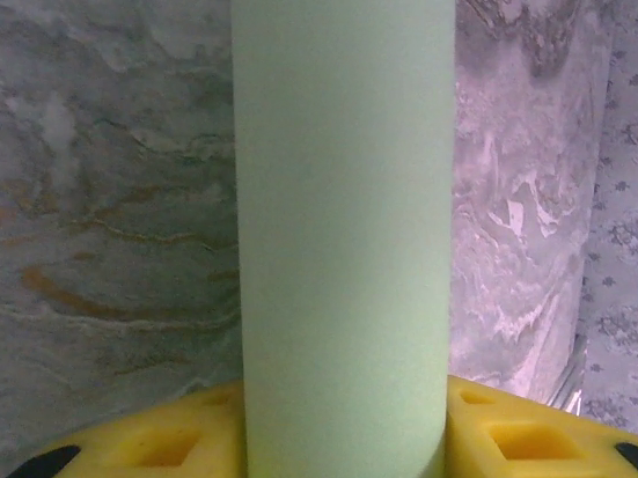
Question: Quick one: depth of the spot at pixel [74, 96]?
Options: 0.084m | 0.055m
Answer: 0.084m

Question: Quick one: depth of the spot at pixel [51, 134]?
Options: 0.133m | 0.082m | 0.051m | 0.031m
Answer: 0.082m

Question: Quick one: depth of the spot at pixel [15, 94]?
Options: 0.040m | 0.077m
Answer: 0.077m

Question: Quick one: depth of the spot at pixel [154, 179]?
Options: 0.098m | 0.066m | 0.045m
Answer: 0.098m

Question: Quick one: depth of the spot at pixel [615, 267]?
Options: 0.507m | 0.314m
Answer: 0.507m

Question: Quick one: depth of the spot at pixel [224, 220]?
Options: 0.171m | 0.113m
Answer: 0.113m

